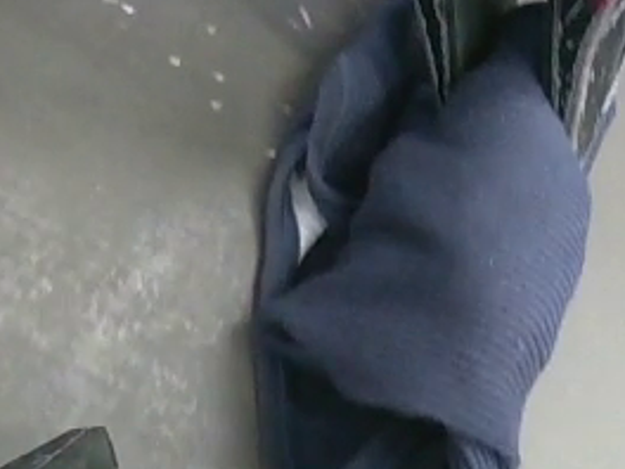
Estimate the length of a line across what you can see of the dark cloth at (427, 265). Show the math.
Actual size ≈ 6.8 cm
Edge pixels: (263, 234), (570, 292)
Apparent size = sqrt((570 - 263)^2 + (292 - 234)^2) = 312 px
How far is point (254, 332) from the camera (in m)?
0.198
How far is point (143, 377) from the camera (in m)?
0.186
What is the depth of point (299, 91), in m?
0.217
